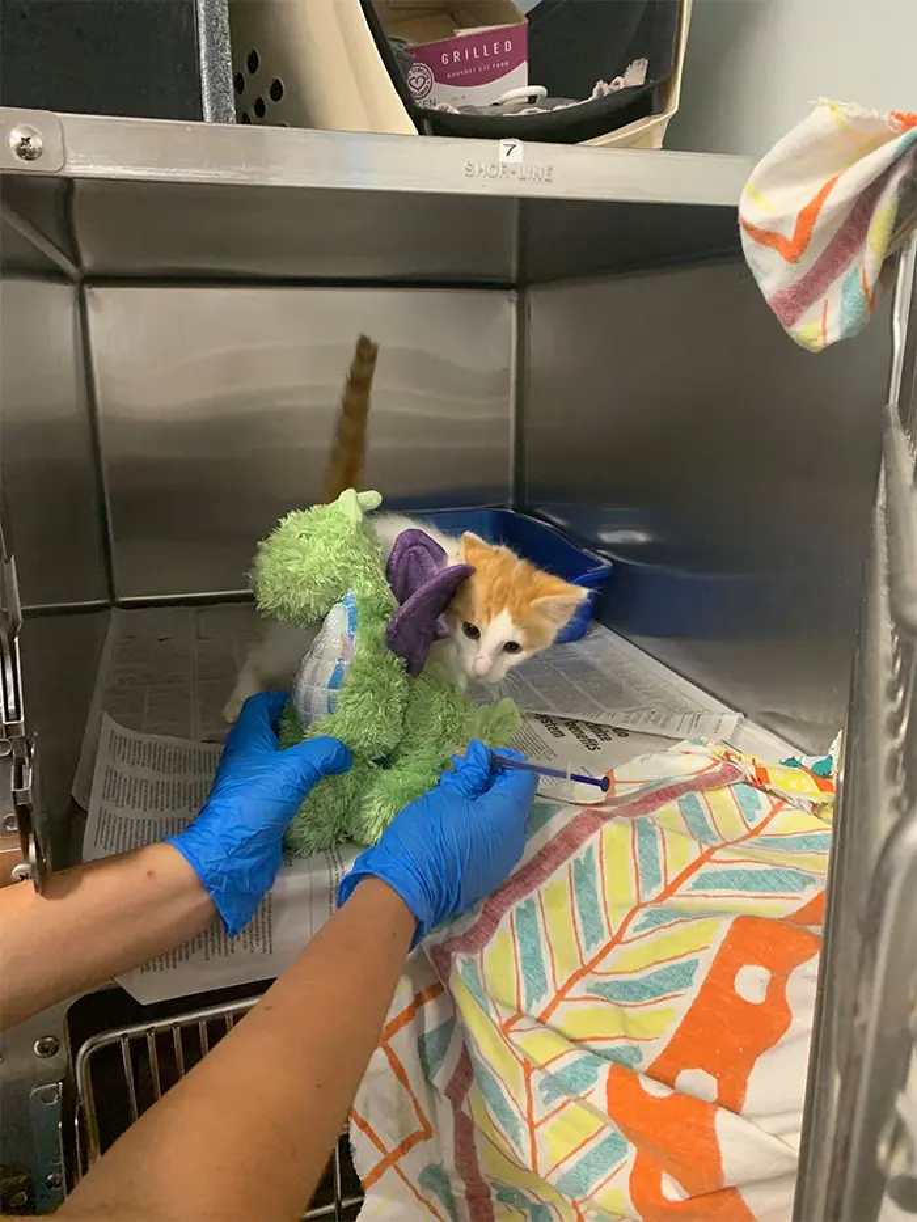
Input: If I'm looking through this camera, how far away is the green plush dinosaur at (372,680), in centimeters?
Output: Approximately 78.3 cm.
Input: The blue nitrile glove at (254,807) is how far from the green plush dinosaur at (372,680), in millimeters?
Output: Approximately 121 mm.
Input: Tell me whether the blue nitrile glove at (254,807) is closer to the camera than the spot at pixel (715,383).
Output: Yes.
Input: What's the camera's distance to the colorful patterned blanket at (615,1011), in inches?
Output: It's about 25.9 in away.
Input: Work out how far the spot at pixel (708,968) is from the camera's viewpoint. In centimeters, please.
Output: It's about 66.0 cm away.
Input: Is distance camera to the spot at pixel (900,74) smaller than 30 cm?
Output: No.
